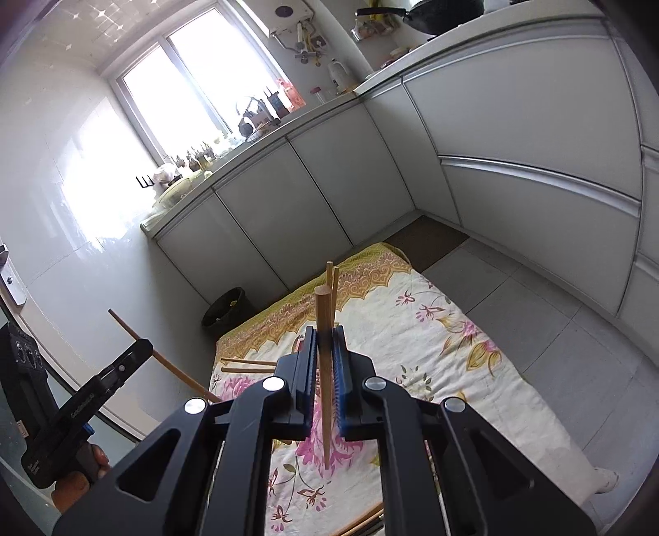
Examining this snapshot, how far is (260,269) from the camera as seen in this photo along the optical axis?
1.23 meters

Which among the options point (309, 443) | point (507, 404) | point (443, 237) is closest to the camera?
point (507, 404)

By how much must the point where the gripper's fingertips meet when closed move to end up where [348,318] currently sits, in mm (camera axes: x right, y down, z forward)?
(51, 64, 429)

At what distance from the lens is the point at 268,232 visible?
1167 mm

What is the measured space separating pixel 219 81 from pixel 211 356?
1764 mm

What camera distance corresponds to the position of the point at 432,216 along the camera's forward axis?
1.21 m

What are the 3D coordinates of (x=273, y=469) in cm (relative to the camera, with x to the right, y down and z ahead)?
(-8.8, 33.8, 33.5)

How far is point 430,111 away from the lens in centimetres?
64.8

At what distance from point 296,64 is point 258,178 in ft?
3.20

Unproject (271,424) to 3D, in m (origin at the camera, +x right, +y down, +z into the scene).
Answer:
(-0.016, 0.046, 0.067)

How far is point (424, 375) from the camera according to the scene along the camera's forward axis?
13.90 inches

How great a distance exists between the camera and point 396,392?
0.240ft

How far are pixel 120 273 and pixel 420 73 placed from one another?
121.9cm

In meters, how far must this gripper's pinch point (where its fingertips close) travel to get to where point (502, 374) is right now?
0.31

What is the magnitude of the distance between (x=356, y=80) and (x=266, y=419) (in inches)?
69.14

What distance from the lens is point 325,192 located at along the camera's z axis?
1146mm

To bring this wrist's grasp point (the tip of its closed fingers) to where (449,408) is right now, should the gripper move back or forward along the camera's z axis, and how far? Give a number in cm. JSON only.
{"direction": "back", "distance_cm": 6.6}

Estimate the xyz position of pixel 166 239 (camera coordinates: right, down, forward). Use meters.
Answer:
(-0.772, -0.163, 1.060)

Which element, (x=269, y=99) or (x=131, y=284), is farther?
(x=269, y=99)

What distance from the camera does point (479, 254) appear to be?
88.9cm

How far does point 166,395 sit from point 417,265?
109.7 centimetres

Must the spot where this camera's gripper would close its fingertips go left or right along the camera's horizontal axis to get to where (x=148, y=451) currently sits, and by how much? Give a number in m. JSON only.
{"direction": "left", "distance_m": 0.050}

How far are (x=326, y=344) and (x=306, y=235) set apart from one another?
1.11 meters

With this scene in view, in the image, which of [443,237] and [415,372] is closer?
[415,372]

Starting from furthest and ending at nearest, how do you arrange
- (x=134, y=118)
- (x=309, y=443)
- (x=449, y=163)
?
(x=134, y=118)
(x=449, y=163)
(x=309, y=443)

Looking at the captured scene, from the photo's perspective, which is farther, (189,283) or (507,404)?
(189,283)

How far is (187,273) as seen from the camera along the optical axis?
3.786 feet
